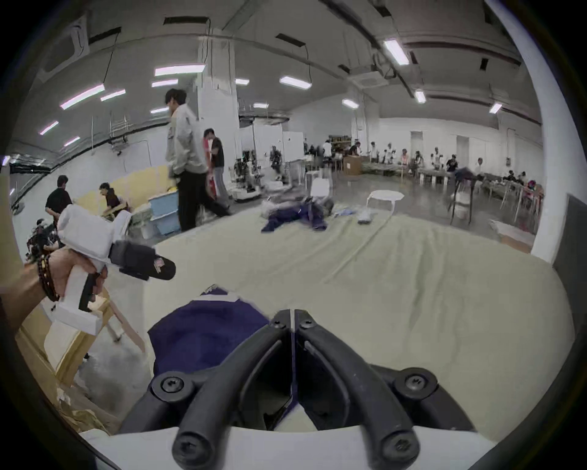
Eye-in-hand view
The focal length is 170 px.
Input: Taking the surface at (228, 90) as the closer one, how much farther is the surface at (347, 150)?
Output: 12.0 feet.
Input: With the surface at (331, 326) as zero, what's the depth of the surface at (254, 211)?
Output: 2.7 feet.
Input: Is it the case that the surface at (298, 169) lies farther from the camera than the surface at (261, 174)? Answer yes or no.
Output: Yes.
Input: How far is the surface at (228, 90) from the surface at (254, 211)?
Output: 13.6 feet.
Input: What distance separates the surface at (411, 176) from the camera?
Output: 17.7 feet.
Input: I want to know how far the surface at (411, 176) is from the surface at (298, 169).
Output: 14.5 feet.
